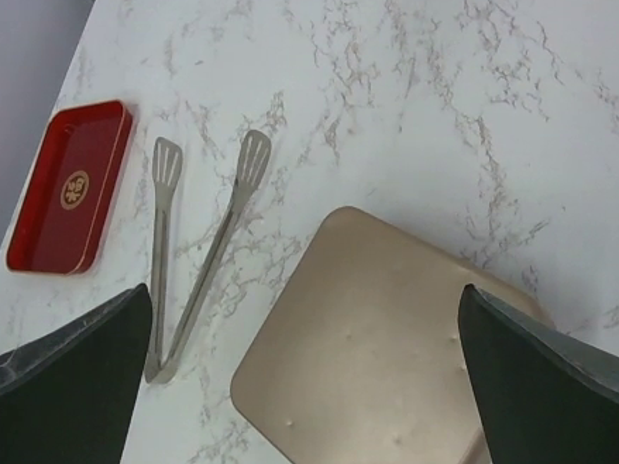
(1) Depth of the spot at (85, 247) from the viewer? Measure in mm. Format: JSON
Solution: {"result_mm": 662}
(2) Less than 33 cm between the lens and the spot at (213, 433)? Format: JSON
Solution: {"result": false}
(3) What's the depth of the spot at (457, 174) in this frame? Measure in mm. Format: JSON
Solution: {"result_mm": 466}
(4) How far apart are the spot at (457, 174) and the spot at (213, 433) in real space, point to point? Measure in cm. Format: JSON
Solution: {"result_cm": 32.1}
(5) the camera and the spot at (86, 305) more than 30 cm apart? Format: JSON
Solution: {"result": true}
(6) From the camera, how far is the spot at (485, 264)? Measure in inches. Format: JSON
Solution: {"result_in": 16.9}
